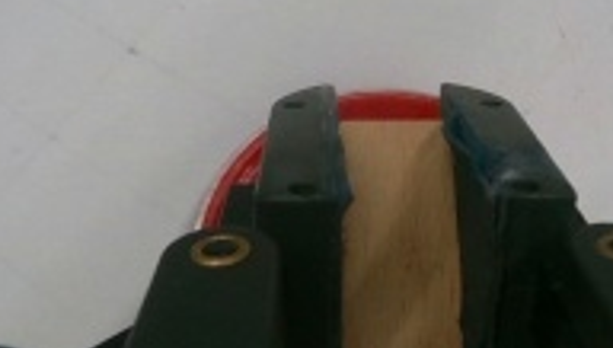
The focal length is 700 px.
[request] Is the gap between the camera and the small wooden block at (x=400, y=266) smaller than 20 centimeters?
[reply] Yes.
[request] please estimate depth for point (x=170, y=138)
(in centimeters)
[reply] 17.3 centimeters.
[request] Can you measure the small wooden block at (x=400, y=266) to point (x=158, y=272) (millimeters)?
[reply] 35 millimeters.
